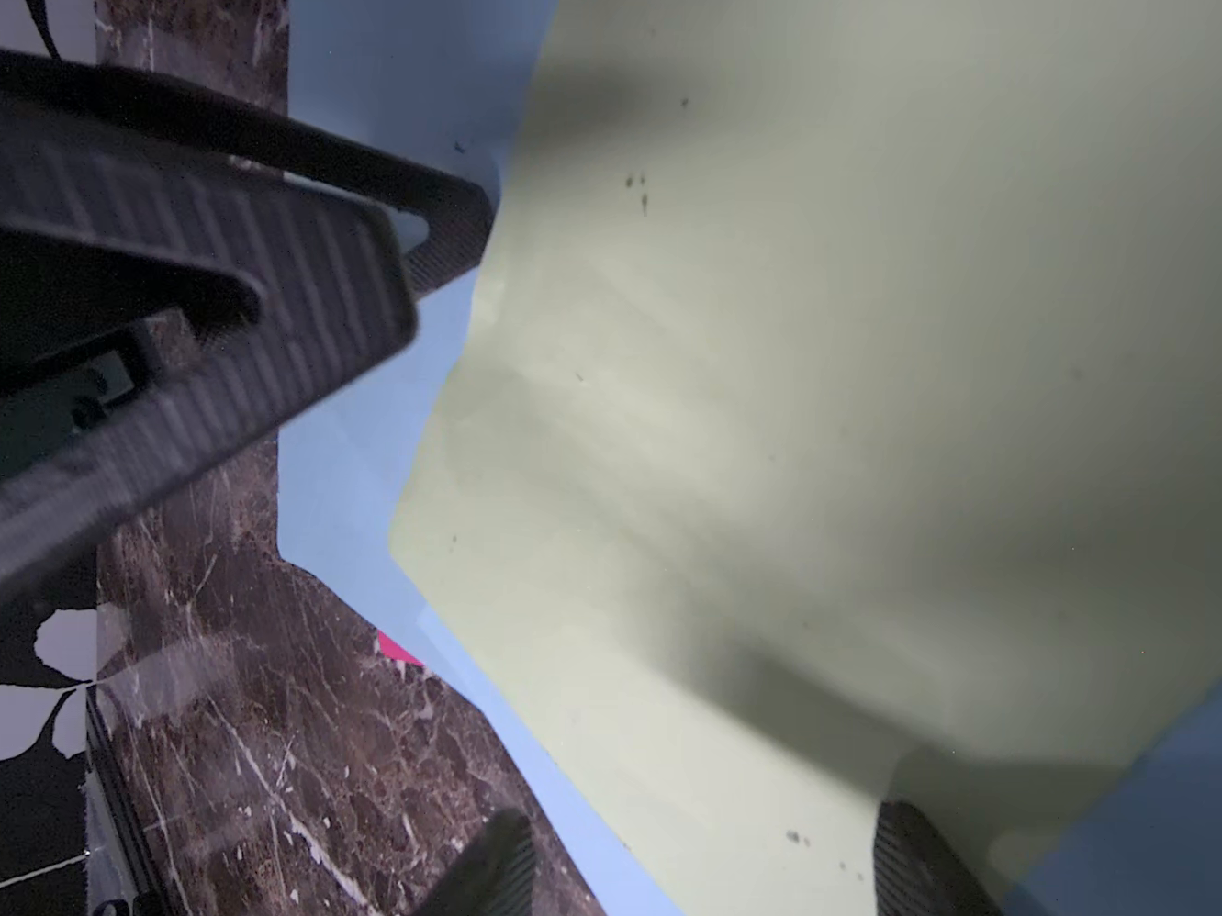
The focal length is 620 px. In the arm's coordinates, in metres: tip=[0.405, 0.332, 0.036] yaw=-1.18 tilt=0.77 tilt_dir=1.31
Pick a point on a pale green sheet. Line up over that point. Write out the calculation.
Pale green sheet: at (1027, 258)
Where the gripper would land: (759, 785)
Offset right in the picture ≈ 0.043 m
Offset up in the picture ≈ 0.076 m
Picture right, in the arm's axes = (cos(yaw), sin(yaw)) = (cos(-1.18), sin(-1.18)) = (0.381, -0.925)
Picture up, in the arm's axes = (-sin(yaw), cos(yaw)) = (0.925, 0.381)
Move = offset right * picture right + offset up * picture up = 0.043 * (0.381, -0.925) + 0.076 * (0.925, 0.381) = (0.087, -0.011) m
New position = tip + move = (0.405, 0.332) + (0.087, -0.011) = (0.492, 0.321) m
Distance to move = sqrt(0.087^2 + (-0.011)^2) = 0.088 m
Lined up already (within 0.02 m)? 0.088 >= 0.02, so no
